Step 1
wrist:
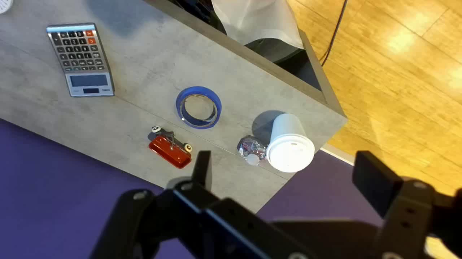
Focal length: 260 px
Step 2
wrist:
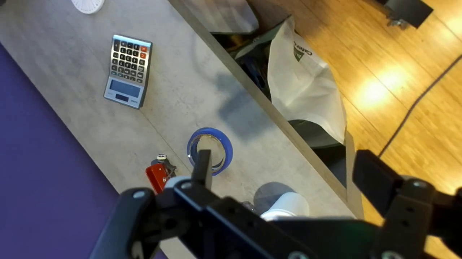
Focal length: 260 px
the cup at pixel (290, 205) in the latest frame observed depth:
17 inches
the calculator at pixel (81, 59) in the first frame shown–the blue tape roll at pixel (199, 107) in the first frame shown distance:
10 inches
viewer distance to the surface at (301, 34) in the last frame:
46 inches
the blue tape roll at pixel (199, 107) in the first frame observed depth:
23 inches
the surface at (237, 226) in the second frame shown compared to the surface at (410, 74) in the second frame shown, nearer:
The surface at (237, 226) in the second frame shown
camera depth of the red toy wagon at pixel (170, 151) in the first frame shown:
24 inches
